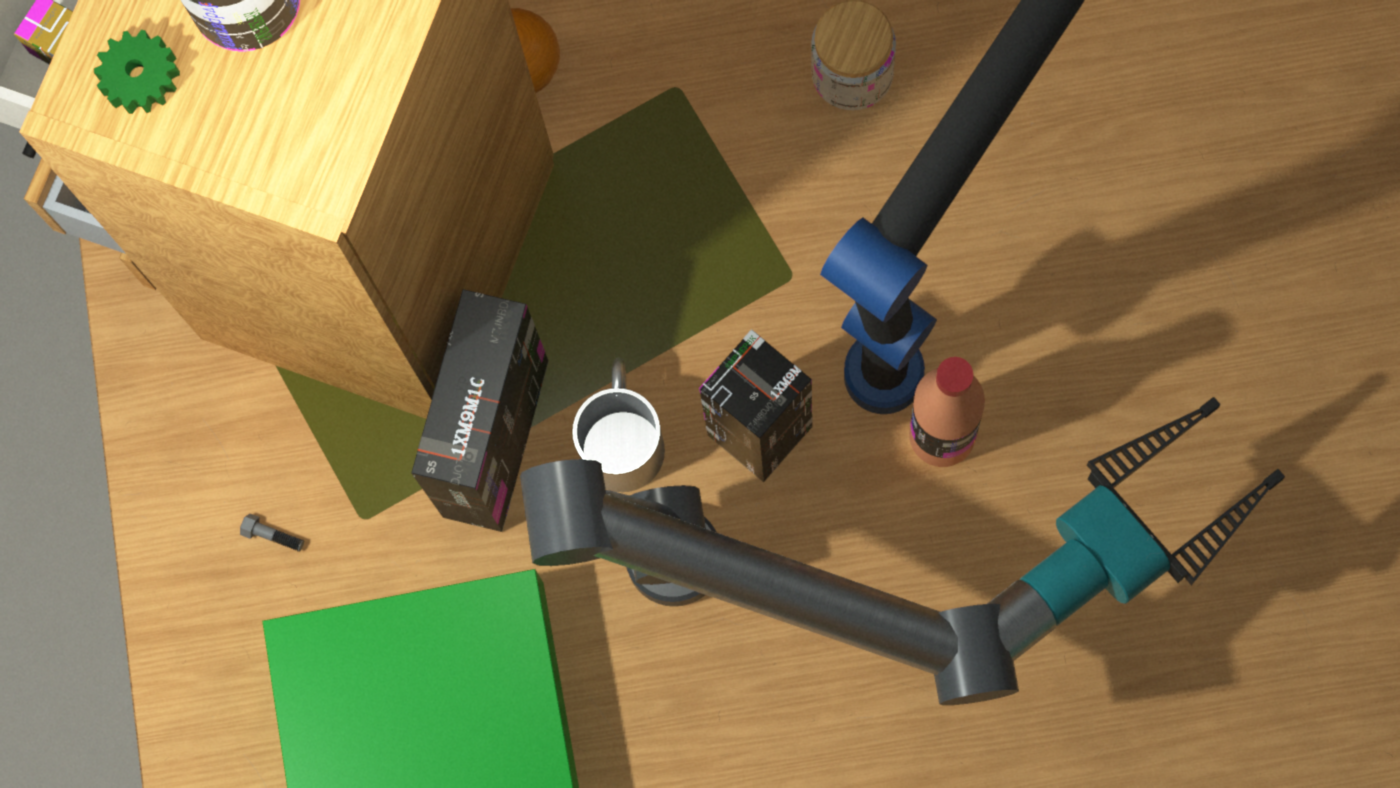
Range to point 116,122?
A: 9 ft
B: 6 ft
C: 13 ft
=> B
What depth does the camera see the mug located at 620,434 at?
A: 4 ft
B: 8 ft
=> B
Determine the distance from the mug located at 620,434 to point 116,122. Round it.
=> 2 ft
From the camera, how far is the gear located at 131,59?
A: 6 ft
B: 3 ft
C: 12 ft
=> A
